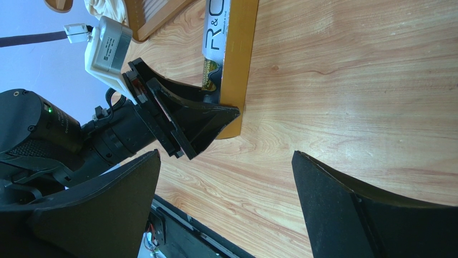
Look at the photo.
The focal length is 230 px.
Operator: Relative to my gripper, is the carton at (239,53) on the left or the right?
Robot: right
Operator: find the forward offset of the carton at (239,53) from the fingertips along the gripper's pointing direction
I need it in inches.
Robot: around 6.2 inches
